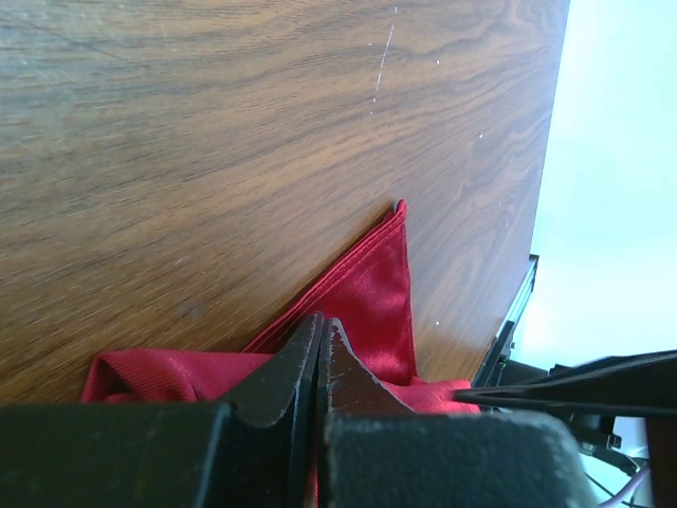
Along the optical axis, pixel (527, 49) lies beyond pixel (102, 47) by 29.7 cm.
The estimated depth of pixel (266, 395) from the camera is 8.0 cm.
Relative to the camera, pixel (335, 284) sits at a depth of 16.4 cm.
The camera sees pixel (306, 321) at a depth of 13.6 cm.
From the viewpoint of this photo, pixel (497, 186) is 38.0 cm away.
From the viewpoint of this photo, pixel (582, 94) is 60.2 cm away.
